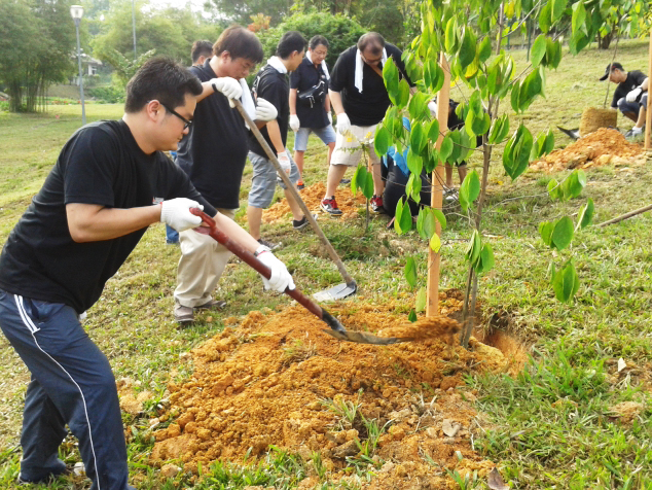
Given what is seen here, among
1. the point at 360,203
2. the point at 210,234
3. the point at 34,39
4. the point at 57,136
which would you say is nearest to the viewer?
the point at 210,234

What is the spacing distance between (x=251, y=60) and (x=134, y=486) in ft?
8.82

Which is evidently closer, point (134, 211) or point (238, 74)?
point (134, 211)

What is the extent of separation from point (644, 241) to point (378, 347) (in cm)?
214

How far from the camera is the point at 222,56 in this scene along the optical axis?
11.8 feet

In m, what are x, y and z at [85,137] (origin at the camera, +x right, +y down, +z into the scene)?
(-0.89, -0.40, 1.94)

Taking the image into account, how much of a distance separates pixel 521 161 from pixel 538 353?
122cm

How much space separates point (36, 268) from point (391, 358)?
5.59 feet

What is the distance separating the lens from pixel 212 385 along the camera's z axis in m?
2.78

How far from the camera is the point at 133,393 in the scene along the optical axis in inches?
112

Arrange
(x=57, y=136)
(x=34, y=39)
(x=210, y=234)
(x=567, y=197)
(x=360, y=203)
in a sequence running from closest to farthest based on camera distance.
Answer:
1. (x=567, y=197)
2. (x=210, y=234)
3. (x=360, y=203)
4. (x=57, y=136)
5. (x=34, y=39)

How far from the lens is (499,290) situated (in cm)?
325

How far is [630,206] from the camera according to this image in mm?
4544

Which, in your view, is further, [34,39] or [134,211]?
[34,39]

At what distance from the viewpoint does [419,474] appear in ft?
6.76

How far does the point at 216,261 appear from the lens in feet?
12.1

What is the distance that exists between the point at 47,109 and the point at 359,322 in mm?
31205

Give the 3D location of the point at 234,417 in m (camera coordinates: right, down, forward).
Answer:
(-0.44, 0.83, 2.52)

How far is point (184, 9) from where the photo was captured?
48975mm

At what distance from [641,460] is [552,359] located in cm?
65

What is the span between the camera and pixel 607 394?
232 centimetres

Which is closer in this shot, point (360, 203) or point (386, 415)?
point (386, 415)

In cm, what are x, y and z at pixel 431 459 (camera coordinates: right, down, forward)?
(43, 87, 213)
